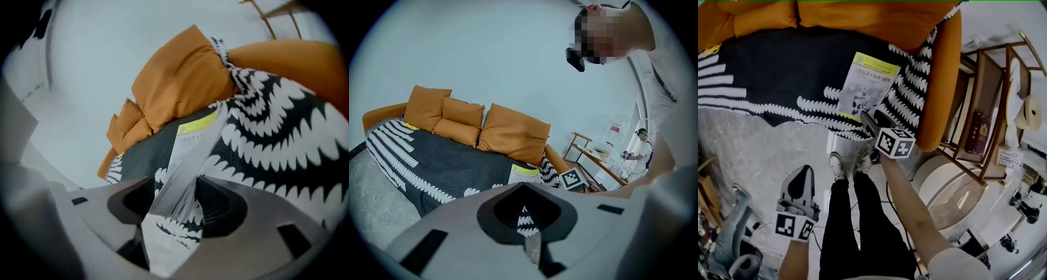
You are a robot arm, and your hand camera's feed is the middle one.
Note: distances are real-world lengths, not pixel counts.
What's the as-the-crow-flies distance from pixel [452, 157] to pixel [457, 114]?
Roughly 13.2 in.
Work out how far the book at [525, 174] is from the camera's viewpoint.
The depth is 19.6 in.
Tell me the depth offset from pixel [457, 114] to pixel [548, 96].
That's about 8.6 in.
